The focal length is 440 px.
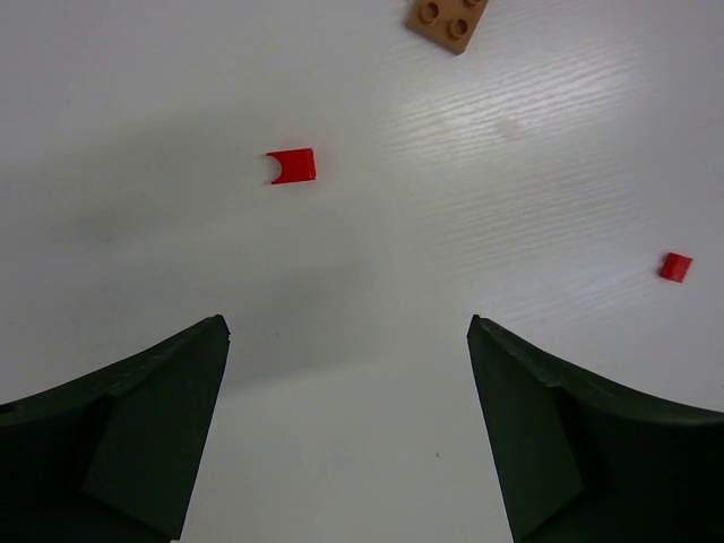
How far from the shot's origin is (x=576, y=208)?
0.253 metres

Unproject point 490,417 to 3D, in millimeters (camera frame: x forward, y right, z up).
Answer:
(123, 35, -41)

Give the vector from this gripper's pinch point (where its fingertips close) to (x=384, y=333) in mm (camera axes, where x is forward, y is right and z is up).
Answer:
(116, 17, -18)

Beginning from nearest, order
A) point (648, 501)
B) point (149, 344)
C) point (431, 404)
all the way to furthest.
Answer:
1. point (648, 501)
2. point (149, 344)
3. point (431, 404)

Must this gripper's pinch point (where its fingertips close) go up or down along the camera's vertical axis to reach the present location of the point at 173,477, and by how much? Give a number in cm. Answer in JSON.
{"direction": "down", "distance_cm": 3.1}

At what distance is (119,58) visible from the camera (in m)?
0.215

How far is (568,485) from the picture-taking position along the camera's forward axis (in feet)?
0.251

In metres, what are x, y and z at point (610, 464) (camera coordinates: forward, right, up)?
(0.063, 0.035, -0.028)

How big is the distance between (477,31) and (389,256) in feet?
0.411

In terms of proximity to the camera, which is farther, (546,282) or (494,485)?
(494,485)

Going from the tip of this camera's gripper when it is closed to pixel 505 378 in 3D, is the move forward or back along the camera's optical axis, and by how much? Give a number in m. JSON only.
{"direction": "back", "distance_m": 0.039}

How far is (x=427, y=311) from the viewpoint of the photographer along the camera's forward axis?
0.264 m

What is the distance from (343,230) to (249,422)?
0.134 metres

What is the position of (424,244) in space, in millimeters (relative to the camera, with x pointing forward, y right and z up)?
(252, 33, 15)

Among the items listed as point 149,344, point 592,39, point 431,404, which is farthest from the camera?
point 431,404

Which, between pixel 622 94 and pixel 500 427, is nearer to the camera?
pixel 500 427

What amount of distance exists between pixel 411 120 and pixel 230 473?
0.243m

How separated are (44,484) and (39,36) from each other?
232 millimetres

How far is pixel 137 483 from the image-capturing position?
89 mm

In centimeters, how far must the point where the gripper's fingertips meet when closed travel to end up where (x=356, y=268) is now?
10.6

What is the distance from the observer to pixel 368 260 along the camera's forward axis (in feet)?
0.828

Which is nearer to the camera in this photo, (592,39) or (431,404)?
(592,39)

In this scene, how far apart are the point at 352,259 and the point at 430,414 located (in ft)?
0.375

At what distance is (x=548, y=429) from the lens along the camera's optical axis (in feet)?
0.278

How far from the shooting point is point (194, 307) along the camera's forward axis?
0.252m

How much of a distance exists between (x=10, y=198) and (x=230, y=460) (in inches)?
7.65

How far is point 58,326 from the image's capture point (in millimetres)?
249
